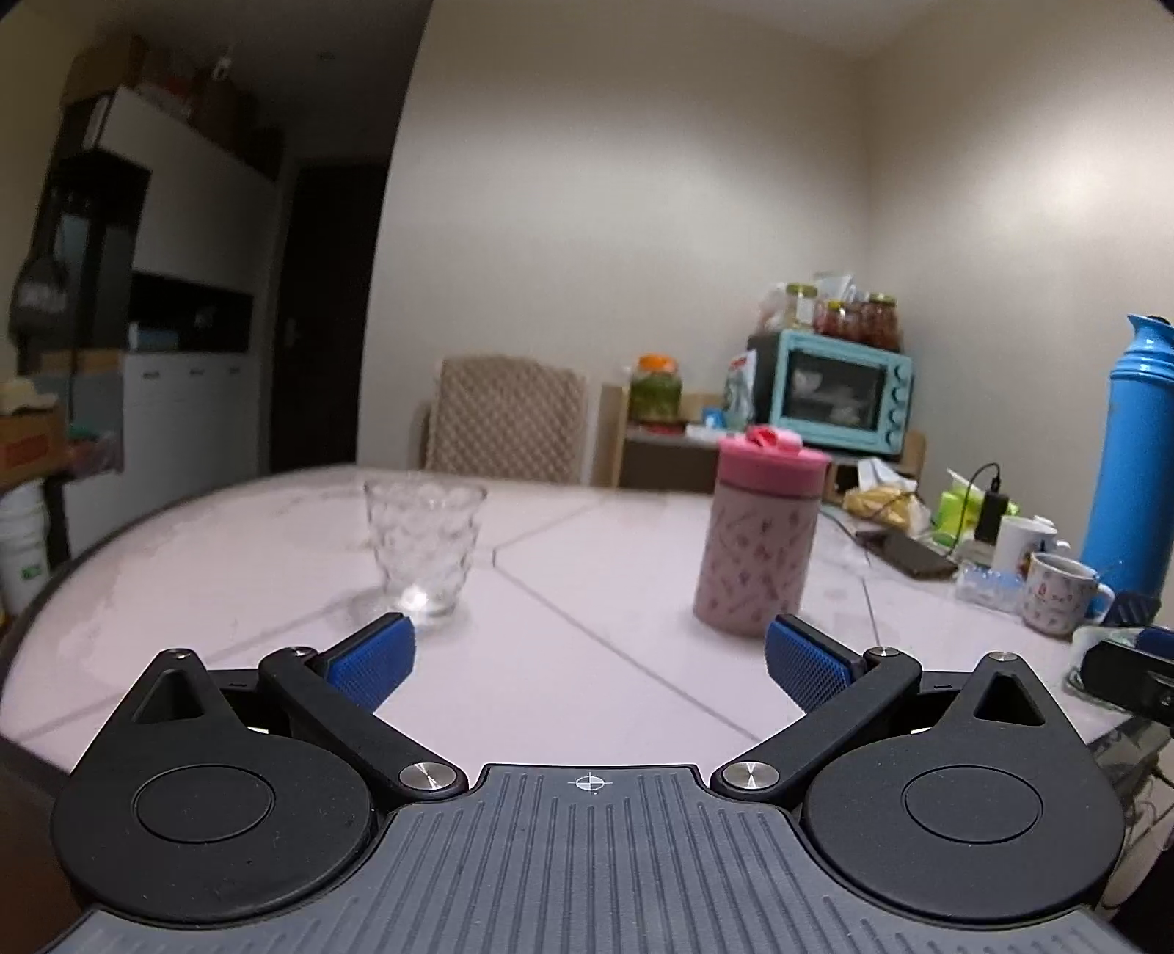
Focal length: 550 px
Would the short pink bottle at pixel (764,514) need a longer hook than the teal oven at pixel (845,395) to pull it in to the camera?
No
If the teal oven at pixel (845,395) were picked up and set down right beside the short pink bottle at pixel (764,514), would it have moved mostly toward the camera or away from the camera?
Toward the camera
Is the teal oven at pixel (845,395)'s pixel x-coordinate greater than half the image width?
Yes
Would you advise leaving a smaller empty area for the teal oven at pixel (845,395) than for the short pink bottle at pixel (764,514) on a desk?
No
Which side of the frame, left or right, is free of the short pink bottle at pixel (764,514)?
Left
